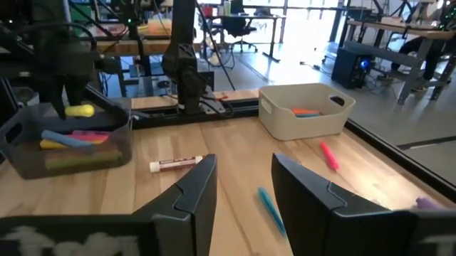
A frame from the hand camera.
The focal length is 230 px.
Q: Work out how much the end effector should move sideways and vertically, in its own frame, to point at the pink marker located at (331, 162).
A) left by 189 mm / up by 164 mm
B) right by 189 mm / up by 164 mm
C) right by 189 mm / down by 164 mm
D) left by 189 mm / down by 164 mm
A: C
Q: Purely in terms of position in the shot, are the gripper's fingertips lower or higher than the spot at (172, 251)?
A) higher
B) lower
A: A
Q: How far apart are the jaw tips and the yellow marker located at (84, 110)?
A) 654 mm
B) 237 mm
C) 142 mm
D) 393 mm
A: D
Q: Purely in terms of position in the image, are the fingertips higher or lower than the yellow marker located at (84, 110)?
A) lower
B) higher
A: A
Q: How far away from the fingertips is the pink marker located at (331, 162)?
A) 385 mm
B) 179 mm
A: A
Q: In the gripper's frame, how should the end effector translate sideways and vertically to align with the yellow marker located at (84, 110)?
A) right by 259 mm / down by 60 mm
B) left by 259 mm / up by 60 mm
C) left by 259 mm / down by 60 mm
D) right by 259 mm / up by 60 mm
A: C
